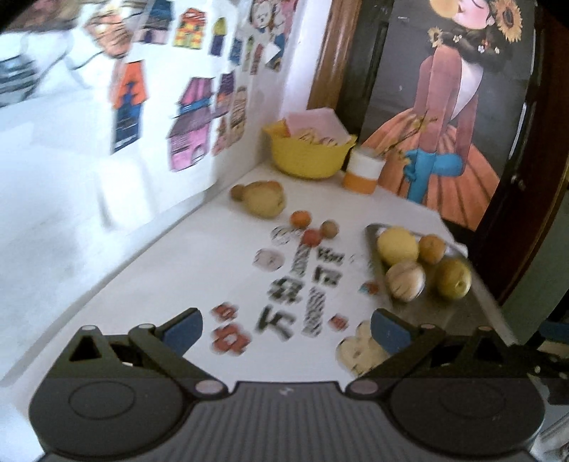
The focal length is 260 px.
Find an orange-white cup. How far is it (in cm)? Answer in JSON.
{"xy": [364, 167], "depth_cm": 54.3}
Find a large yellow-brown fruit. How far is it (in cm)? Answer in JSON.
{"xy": [398, 246], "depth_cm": 33.1}
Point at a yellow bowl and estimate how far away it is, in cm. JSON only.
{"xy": [299, 157], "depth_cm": 52.8}
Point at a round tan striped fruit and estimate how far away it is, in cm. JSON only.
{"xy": [405, 278], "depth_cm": 27.6}
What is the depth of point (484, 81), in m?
0.596
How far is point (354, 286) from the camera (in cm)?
30.0
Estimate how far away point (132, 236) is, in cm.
24.4
